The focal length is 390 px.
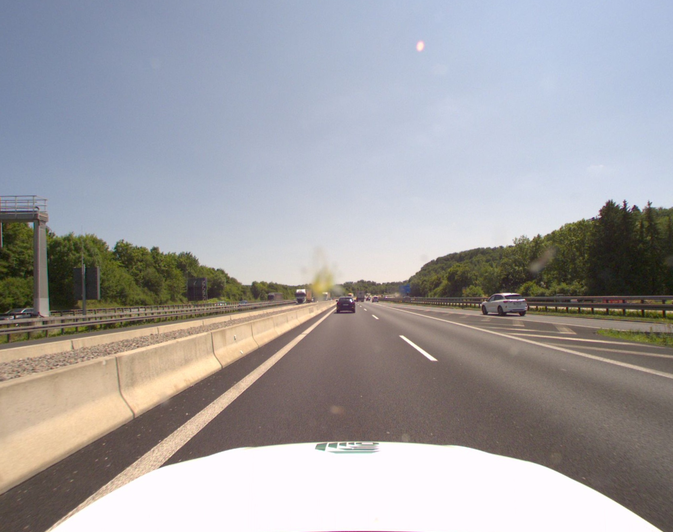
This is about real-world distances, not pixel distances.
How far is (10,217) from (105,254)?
156 feet

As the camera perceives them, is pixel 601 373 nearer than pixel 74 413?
No

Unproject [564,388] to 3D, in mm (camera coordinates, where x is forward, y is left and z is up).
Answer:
(5986, -3590, -1904)

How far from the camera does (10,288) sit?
45.7 m

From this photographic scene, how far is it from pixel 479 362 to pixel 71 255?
60.1 meters

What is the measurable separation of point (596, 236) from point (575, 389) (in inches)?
3439

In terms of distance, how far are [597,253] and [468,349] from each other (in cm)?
8305

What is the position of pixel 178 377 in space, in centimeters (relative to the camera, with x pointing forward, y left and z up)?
(650, 265, -186)

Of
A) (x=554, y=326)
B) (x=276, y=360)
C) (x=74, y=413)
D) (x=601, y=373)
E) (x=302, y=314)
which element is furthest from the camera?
(x=302, y=314)

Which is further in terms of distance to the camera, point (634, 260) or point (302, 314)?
point (634, 260)

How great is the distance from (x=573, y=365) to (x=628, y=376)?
120 cm

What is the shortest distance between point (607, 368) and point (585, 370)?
802 millimetres

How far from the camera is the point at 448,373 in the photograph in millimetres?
7352

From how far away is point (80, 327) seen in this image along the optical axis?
2834 centimetres

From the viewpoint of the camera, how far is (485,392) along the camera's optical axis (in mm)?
5850

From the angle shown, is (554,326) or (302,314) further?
(302,314)

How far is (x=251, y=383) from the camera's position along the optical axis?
6957 millimetres

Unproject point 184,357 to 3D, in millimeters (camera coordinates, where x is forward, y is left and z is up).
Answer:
(7003, 2742, -1638)

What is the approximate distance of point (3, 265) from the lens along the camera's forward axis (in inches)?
1838

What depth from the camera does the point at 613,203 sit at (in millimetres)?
79864

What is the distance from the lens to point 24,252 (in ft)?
165

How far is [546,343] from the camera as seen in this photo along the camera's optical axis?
11.8 meters

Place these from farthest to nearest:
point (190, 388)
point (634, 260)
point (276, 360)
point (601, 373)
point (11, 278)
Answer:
point (634, 260), point (11, 278), point (276, 360), point (601, 373), point (190, 388)
